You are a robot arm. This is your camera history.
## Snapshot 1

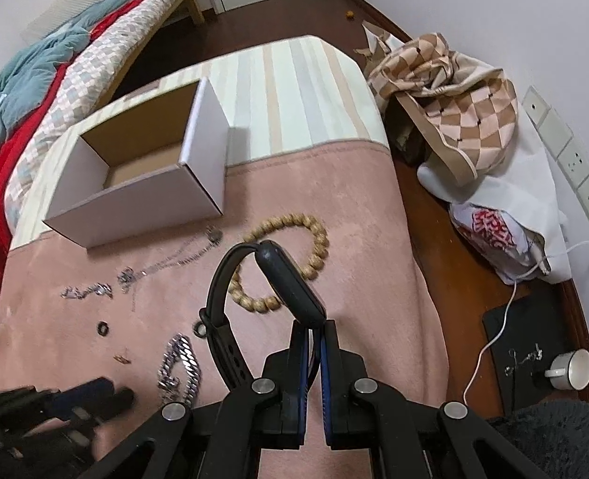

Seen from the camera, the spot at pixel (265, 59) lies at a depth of 35.2 centimetres.
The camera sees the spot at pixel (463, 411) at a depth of 5.7 centimetres.
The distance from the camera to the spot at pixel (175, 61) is 139.2 centimetres.
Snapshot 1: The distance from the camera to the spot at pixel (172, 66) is 136.7 centimetres.
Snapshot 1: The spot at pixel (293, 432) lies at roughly 5.9 centimetres from the camera.
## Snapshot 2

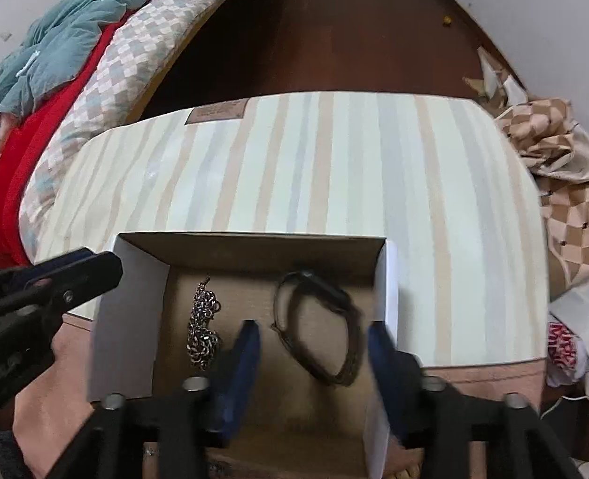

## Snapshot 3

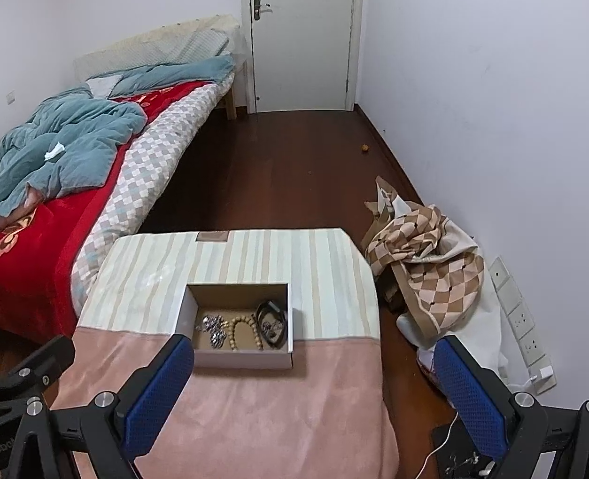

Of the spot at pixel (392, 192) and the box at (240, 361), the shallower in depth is the box at (240, 361).
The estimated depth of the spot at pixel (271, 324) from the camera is 47.5 centimetres.
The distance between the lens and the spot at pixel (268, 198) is 147.5 centimetres.
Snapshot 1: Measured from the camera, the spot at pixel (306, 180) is 24.4 centimetres away.
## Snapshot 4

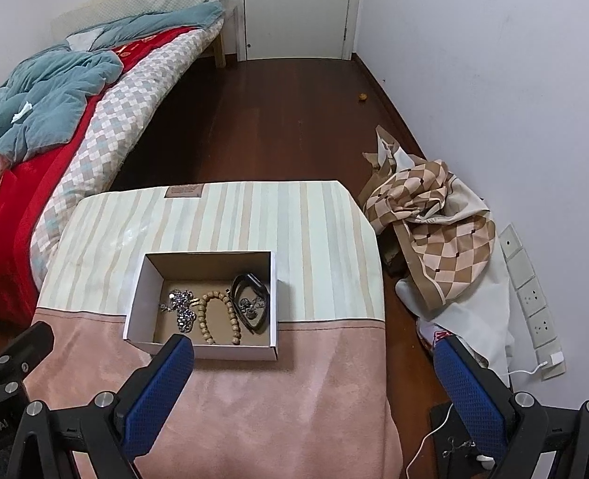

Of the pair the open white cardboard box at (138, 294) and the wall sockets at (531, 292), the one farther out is the wall sockets.
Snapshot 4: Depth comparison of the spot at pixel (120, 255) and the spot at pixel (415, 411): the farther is the spot at pixel (415, 411).
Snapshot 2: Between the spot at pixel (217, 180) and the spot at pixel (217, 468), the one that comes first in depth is the spot at pixel (217, 468).
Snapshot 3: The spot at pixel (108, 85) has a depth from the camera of 169.4 centimetres.
